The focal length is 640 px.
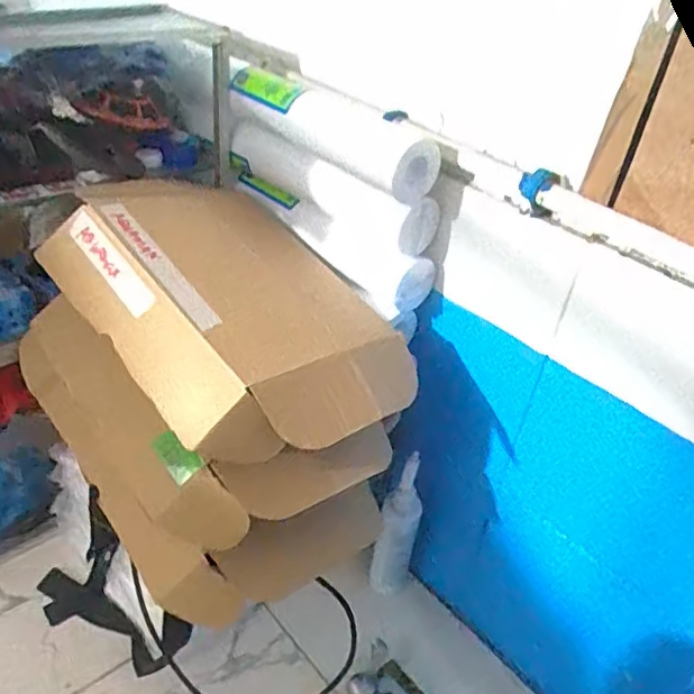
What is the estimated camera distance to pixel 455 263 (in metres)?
0.684

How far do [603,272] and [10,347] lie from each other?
62.7 cm

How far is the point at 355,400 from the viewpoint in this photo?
58.0cm

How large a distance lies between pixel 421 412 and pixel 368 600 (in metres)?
0.300

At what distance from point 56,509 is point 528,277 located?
67.6 centimetres

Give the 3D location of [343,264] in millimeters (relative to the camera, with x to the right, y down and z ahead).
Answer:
(-5, -95, 739)

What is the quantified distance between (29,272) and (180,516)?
1.216 feet

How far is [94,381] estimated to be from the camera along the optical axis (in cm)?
63.7

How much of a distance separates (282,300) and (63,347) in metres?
0.245

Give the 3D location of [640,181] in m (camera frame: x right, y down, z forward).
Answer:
(0.232, -0.131, 0.509)

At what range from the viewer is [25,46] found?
26.74 inches

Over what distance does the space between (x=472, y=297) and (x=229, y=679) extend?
0.546 metres

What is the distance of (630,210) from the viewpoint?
1.722ft

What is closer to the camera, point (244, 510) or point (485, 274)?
point (244, 510)

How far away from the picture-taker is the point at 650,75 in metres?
0.478

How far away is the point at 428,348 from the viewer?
0.759 metres

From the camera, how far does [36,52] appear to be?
67.6 cm

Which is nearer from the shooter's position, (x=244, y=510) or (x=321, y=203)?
(x=244, y=510)

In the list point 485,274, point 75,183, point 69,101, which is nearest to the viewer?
point 485,274

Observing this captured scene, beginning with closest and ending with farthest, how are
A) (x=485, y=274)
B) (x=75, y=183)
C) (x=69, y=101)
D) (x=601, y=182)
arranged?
(x=601, y=182), (x=485, y=274), (x=75, y=183), (x=69, y=101)

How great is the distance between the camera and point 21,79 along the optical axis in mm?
767

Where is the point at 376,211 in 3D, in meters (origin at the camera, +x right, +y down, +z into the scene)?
(0.030, -0.136, 0.647)

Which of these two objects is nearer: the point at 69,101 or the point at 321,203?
the point at 321,203
